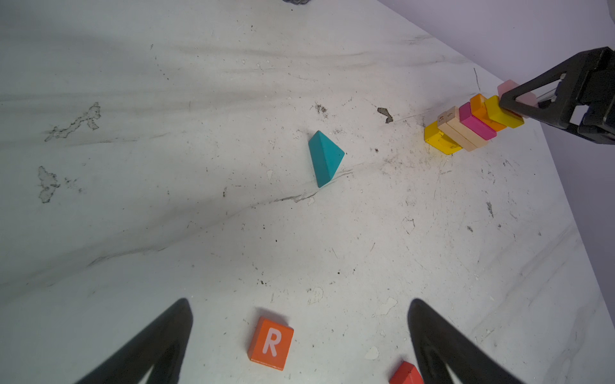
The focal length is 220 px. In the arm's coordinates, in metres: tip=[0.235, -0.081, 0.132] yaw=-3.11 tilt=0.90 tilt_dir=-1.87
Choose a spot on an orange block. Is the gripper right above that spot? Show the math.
Orange block: pixel (270, 346)
Where the gripper would land: (250, 296)
Error right in the picture ~ 0.016 m
Error up in the picture ~ -0.036 m
Picture right, in the arm's axes = (cos(yaw), sin(yaw)) = (cos(-3.11), sin(-3.11)) = (-1.000, -0.032)
Picture up, in the arm's axes = (-sin(yaw), cos(yaw)) = (0.032, -1.000)
Move = error right * picture right + error up * picture up = 0.016 * (-1.000, -0.032) + (-0.036) * (0.032, -1.000) = (-0.017, 0.035) m
Target = tip + move = (0.235, -0.081) + (-0.017, 0.035) = (0.218, -0.046) m
Length of the move = sqrt((-0.017)**2 + 0.035**2) = 0.039 m
Lined up (within 0.02 m)? 0.039 >= 0.02, so no
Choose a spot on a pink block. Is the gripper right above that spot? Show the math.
Pink block: pixel (468, 119)
Where the gripper would land: (250, 296)
Error right in the picture ~ 0.286 m
Error up in the picture ~ 0.213 m
Picture right, in the arm's axes = (cos(yaw), sin(yaw)) = (cos(-3.11), sin(-3.11)) = (-1.000, -0.032)
Picture up, in the arm's axes = (-sin(yaw), cos(yaw)) = (0.032, -1.000)
Move = error right * picture right + error up * picture up = 0.286 * (-1.000, -0.032) + 0.213 * (0.032, -1.000) = (-0.279, -0.222) m
Target = tip + move = (0.235, -0.081) + (-0.279, -0.222) = (-0.044, -0.303) m
Length of the move = sqrt((-0.279)**2 + (-0.222)**2) = 0.357 m
Lined up (within 0.02 m)? 0.357 >= 0.02, so no
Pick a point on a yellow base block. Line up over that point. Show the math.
Yellow base block: pixel (436, 139)
Where the gripper would land: (250, 296)
Error right in the picture ~ 0.290 m
Error up in the picture ~ 0.214 m
Picture right, in the arm's axes = (cos(yaw), sin(yaw)) = (cos(-3.11), sin(-3.11)) = (-1.000, -0.032)
Picture up, in the arm's axes = (-sin(yaw), cos(yaw)) = (0.032, -1.000)
Move = error right * picture right + error up * picture up = 0.290 * (-1.000, -0.032) + 0.214 * (0.032, -1.000) = (-0.283, -0.223) m
Target = tip + move = (0.235, -0.081) + (-0.283, -0.223) = (-0.048, -0.304) m
Length of the move = sqrt((-0.283)**2 + (-0.223)**2) = 0.360 m
Lined up to begin with (within 0.02 m)? 0.360 >= 0.02, so no
